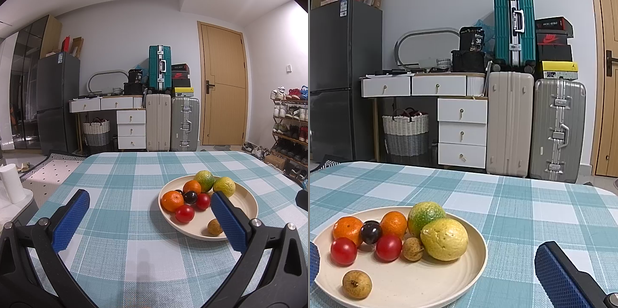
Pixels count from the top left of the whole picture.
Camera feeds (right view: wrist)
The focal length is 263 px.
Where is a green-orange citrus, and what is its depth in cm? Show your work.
Location: (425, 215)
Edges: (407, 228), (438, 204)
Size in the image = √((438 - 407)² + (228 - 204)²) = 39 px
Physical size ≈ 4.4 cm
Distance = focal length · physical size / size in the image = 263 · 4.4 / 39 = 29.7 cm
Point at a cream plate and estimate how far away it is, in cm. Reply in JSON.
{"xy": [449, 298], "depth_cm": 18.3}
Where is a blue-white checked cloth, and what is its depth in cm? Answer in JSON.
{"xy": [522, 200], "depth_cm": 41.5}
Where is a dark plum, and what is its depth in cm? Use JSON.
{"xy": [371, 232], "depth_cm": 26.9}
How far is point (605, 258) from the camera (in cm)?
23.8
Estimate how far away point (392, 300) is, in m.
0.207
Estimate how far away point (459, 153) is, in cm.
172.7
